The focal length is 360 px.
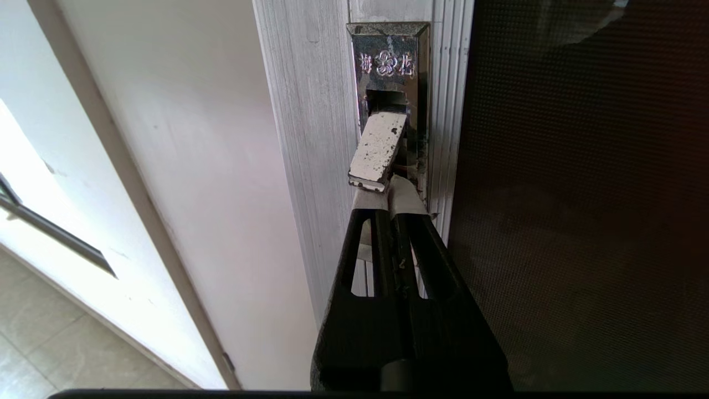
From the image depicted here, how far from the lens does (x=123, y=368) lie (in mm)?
1609

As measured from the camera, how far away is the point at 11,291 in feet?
6.838

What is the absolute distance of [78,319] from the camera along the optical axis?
1.858 meters

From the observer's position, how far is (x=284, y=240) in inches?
22.11

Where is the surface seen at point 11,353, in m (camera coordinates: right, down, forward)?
(-1.731, 0.766, 1.756)

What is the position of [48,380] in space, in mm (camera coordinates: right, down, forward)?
(-1424, 828, 1611)

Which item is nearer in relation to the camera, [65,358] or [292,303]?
[292,303]

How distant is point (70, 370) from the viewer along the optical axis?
64.40 inches

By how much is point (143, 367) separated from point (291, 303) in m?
1.381

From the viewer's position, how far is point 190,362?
1.280 m

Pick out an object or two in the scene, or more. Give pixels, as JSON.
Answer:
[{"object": "raised metal latch lever", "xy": [379, 146]}]

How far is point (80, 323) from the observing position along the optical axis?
72.11 inches

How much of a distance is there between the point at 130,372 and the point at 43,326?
27.80 inches

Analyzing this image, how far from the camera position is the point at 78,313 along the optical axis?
1884 mm

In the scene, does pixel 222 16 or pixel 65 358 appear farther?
pixel 65 358

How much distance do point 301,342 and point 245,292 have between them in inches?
6.23

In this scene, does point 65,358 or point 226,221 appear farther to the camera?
point 65,358

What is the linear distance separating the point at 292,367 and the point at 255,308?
205 mm
